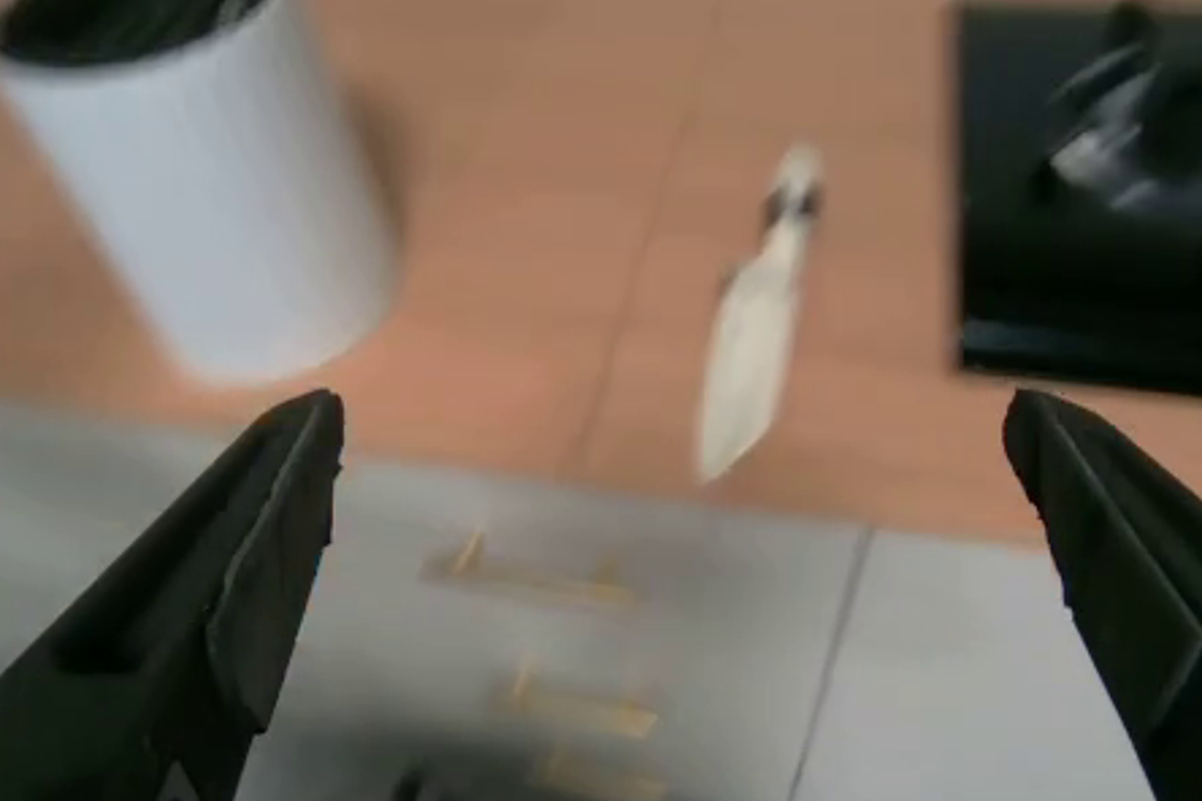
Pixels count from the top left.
Hooking the holder at (196, 169) and towing it rightward across the picture would take it which way, toward the centre or away from the centre?
Answer: toward the centre
Poking the holder at (196, 169) so it moves away from the image's vertical centre line: left or right side?
Answer: right
